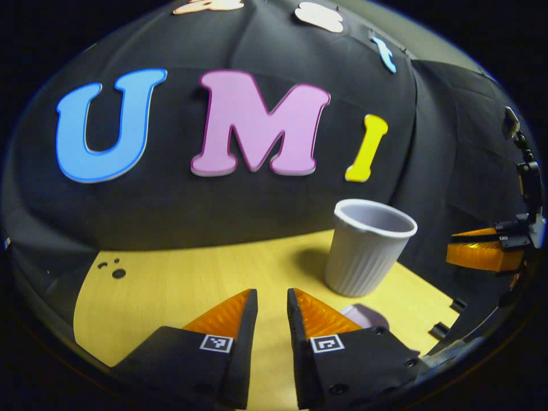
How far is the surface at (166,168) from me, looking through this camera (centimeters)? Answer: Around 25 cm.
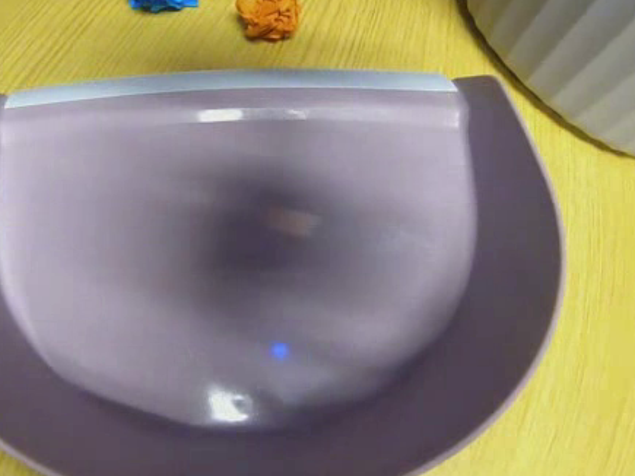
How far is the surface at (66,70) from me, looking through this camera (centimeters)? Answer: Around 19 cm.
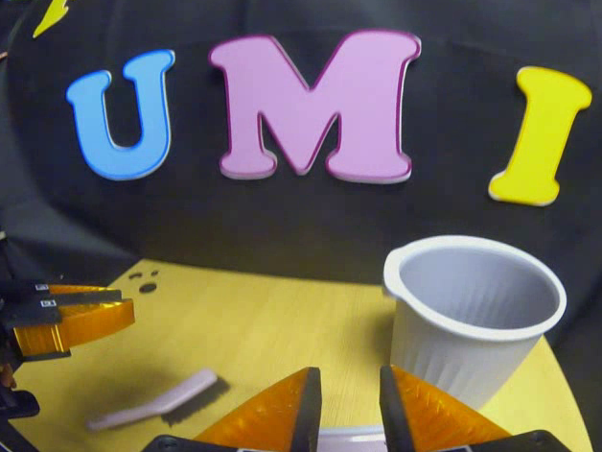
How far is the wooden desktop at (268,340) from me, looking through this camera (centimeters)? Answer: Around 55 cm.
